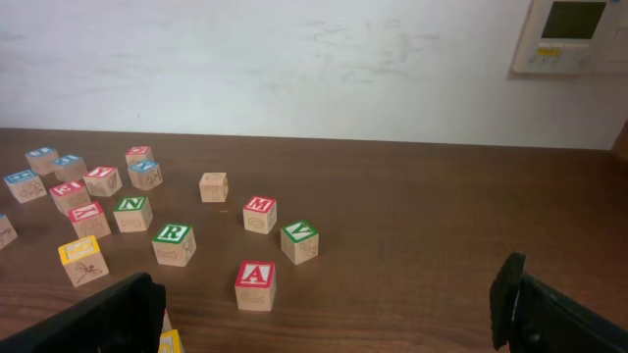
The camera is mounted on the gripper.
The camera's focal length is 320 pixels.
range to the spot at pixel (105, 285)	30.6 cm
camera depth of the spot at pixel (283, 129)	62.9 cm
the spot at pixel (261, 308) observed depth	28.4 cm
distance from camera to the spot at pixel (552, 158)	58.7 cm
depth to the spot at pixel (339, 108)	60.1 cm
